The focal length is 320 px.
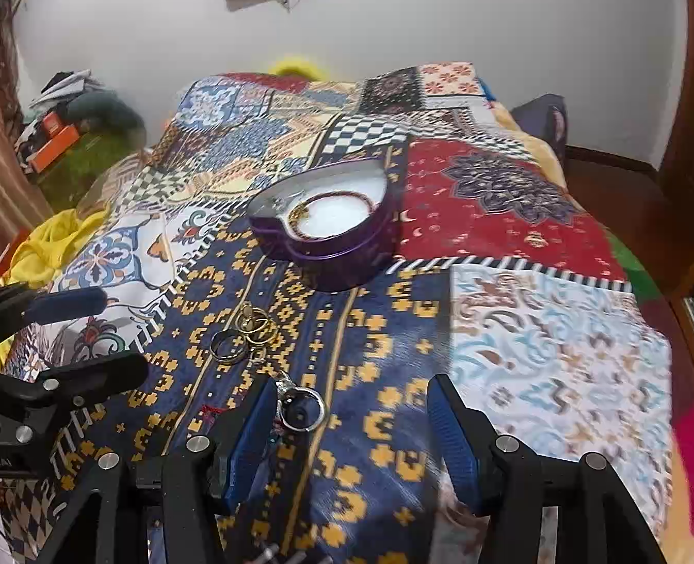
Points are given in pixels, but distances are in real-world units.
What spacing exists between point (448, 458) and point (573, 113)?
1.786 m

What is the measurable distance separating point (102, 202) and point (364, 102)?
0.929 metres

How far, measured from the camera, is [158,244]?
25.6 centimetres

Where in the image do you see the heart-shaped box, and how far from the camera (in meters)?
[325, 222], 0.196 meters

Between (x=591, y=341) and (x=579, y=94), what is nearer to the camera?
(x=591, y=341)

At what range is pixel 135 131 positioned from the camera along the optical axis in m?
1.377

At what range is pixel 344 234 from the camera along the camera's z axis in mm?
157

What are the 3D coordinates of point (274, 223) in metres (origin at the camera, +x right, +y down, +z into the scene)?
(-0.043, -0.035, 0.186)

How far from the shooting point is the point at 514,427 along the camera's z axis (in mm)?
99

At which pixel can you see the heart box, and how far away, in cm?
[322, 250], 16.0 cm

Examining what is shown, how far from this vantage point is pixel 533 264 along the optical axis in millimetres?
157

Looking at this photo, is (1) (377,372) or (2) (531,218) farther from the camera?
(2) (531,218)

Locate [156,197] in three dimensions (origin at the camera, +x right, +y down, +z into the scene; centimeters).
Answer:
(-22.2, -10.2, 31.6)

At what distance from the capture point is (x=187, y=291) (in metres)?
0.206

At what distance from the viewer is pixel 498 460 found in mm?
64

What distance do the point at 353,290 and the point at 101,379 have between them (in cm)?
13.4

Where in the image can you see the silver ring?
[302,411]

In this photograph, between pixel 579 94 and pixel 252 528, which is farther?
pixel 579 94

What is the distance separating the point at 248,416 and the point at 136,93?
6.215ft

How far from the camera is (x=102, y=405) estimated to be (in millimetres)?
135
